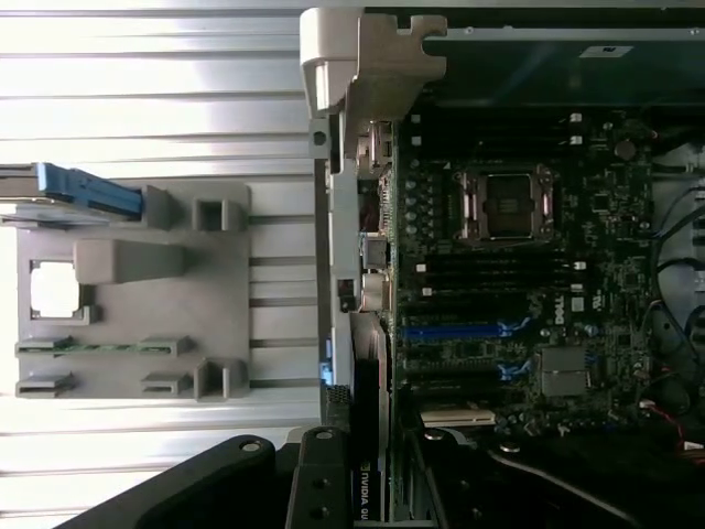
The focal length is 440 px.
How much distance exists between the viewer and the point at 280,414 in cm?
42.5

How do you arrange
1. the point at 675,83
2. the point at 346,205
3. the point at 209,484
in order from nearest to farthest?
the point at 209,484, the point at 346,205, the point at 675,83

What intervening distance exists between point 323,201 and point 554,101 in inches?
9.15

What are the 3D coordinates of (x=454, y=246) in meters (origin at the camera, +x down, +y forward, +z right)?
(-0.022, 0.407, 0.096)

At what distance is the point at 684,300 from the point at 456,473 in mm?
460

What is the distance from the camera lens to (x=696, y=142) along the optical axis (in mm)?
430

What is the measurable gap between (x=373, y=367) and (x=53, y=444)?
439 millimetres

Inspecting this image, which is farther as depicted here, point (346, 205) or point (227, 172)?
point (227, 172)

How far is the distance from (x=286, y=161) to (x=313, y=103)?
10.9 cm

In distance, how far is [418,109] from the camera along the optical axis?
0.398 m

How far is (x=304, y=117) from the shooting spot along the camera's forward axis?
1.377 feet

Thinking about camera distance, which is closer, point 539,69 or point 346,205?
point 346,205

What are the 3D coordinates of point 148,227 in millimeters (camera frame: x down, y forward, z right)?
(-37, 378, -178)

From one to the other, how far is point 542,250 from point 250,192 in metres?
0.285

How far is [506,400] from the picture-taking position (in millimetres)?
413

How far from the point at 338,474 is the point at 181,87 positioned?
426 millimetres

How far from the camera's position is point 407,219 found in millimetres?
405

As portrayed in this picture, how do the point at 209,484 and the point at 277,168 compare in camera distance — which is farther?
the point at 277,168

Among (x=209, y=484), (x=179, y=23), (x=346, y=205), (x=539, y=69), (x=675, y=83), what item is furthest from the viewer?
(x=179, y=23)

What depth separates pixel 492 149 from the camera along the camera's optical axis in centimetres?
40.6

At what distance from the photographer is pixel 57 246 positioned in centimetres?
40.8

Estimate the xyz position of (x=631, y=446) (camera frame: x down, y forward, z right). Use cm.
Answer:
(15.4, 37.2, 24.3)

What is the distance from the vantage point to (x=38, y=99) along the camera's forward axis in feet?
1.358
